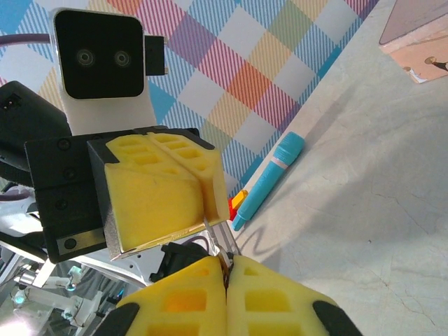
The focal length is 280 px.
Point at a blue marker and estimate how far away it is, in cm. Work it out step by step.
Position in the image: (288, 150)
Edge pixels: (232, 224), (298, 136)
Span in the image = √((298 - 232)² + (224 - 136)²) = 110 px
Real span ≈ 22.5 cm
Depth = focal length · real span / span in the image = 280 · 22.5 / 110 = 57.3 cm
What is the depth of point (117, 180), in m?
0.096
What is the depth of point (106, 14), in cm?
13.4
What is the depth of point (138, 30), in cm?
14.6
